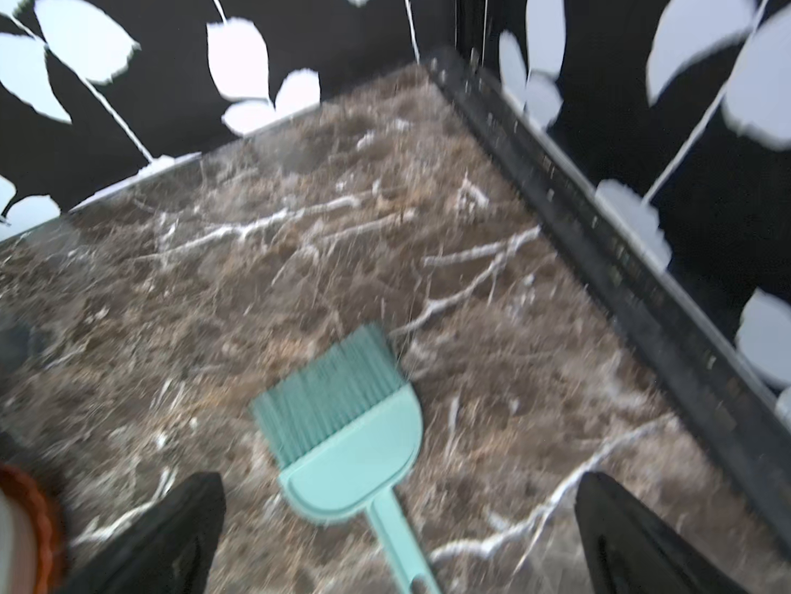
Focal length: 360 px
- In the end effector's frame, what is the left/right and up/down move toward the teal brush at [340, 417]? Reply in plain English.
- Move 4.7 centimetres left and 14.0 centimetres down.
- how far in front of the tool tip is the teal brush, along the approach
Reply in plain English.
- It's 15.7 centimetres.
